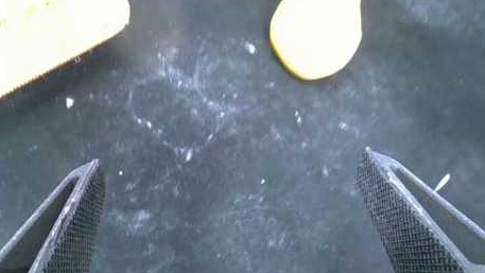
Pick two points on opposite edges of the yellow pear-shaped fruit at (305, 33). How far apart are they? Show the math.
True size ~ 7.1 cm
Opposite edges: (270, 33), (361, 33)
Size in the image = 361 - 270 = 91 px
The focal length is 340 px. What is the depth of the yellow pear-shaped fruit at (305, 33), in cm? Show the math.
Distance from the camera = focal length * true size / size in the image = 340 * 7.1 / 91 = 26.5 cm
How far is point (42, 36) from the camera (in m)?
0.22
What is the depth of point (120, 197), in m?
0.23
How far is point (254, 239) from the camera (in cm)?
24.4
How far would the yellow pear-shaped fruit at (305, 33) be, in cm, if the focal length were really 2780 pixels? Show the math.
Distance from the camera = focal length * true size / size in the image = 2780 * 7.1 / 91 = 216.9 cm
